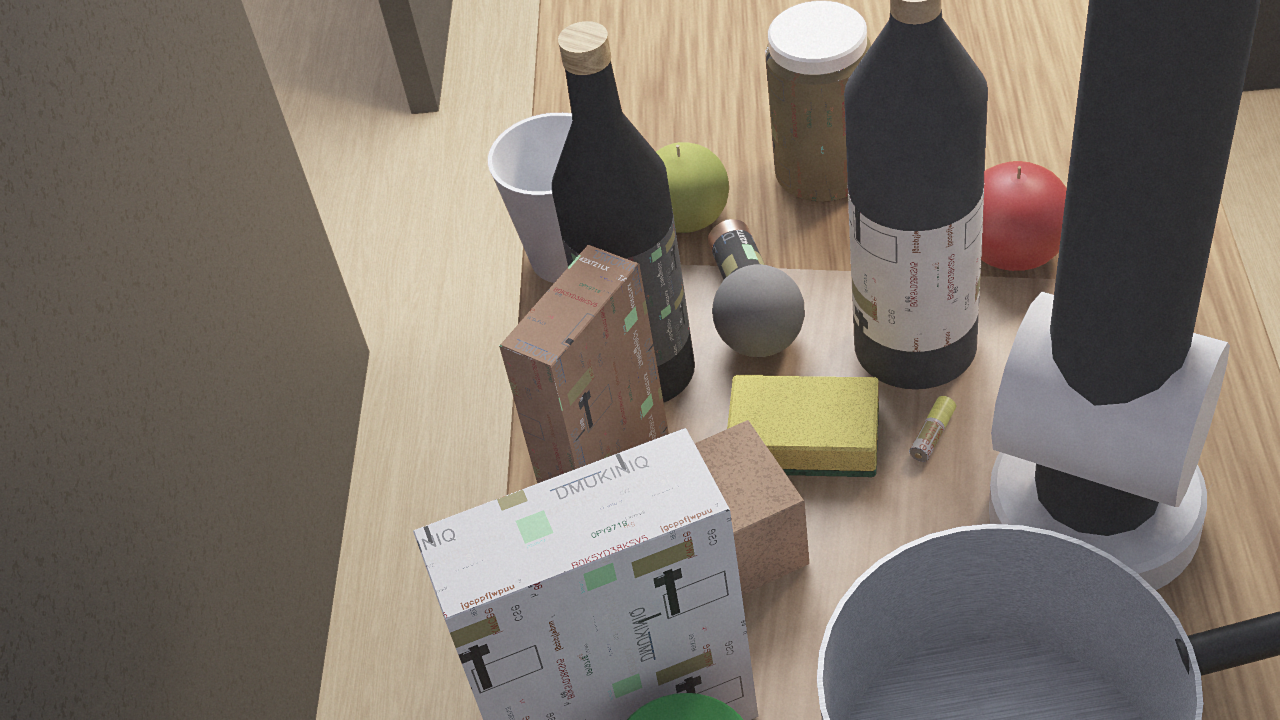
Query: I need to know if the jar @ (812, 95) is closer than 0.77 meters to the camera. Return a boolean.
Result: false
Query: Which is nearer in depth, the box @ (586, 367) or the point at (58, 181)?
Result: It looks like the box @ (586, 367) is nearer.
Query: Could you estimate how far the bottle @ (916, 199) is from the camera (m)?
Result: Estimated at 1.030 meters.
